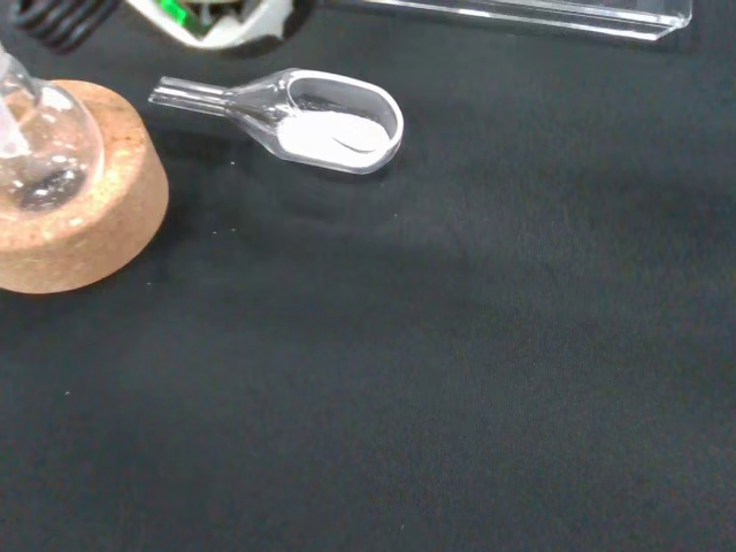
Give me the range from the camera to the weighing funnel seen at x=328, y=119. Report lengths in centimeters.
28 cm
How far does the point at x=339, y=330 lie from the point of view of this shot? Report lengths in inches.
10 in
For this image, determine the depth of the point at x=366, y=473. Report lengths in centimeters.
22 cm
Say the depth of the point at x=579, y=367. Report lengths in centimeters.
24 cm
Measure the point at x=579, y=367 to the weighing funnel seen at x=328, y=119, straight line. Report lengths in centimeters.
14 cm
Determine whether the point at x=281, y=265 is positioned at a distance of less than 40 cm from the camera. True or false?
True
